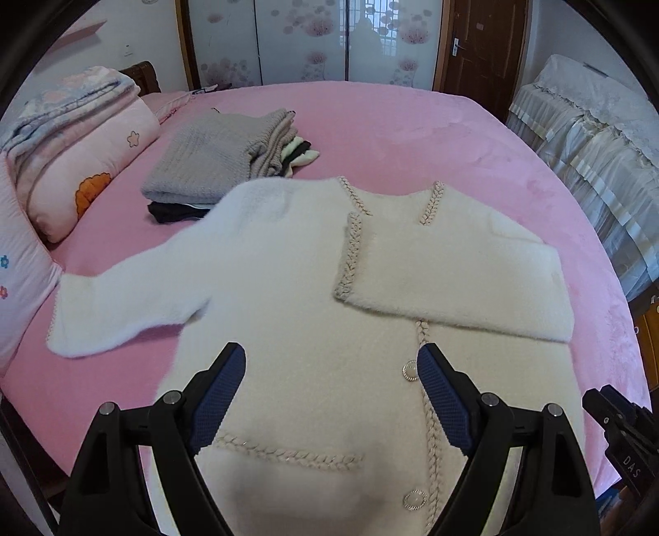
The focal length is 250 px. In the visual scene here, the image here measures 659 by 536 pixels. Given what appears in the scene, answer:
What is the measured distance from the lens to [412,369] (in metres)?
0.24

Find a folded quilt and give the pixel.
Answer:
(70,140)

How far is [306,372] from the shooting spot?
24.7 centimetres

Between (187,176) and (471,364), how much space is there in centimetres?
51.7

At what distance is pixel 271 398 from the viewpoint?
0.23 metres

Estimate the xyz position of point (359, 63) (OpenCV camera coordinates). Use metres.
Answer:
(0.245, -1.682, 1.427)

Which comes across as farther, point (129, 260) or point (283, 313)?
point (129, 260)

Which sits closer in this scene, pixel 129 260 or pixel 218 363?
pixel 218 363

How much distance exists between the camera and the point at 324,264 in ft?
1.06

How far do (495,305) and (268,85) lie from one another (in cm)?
151.0

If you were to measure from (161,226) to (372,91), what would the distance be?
109.0 cm

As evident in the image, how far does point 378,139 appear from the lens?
585 mm

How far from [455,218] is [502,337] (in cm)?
21.0

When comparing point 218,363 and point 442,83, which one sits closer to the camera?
point 218,363

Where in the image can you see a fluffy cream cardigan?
(297,330)

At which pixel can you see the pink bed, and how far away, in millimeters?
(412,124), 674 millimeters

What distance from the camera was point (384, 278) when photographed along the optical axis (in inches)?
12.18

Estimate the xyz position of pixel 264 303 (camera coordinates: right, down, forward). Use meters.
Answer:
(-0.075, 0.027, 0.290)

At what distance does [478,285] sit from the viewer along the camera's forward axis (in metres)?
0.30

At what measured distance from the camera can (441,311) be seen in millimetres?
282
